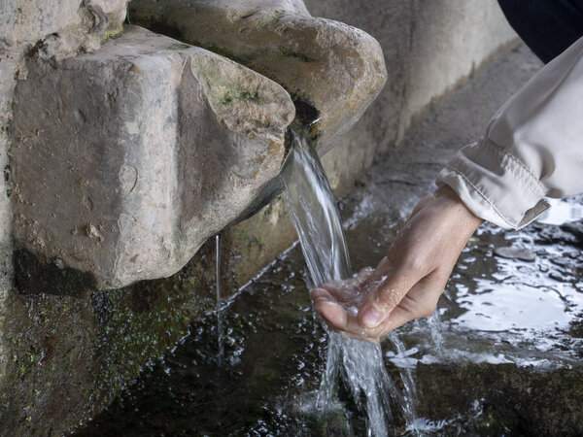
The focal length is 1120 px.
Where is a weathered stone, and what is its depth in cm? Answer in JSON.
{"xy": [140, 154], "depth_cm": 98.9}
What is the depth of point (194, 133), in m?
1.03
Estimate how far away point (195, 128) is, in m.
1.03
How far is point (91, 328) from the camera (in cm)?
120.9
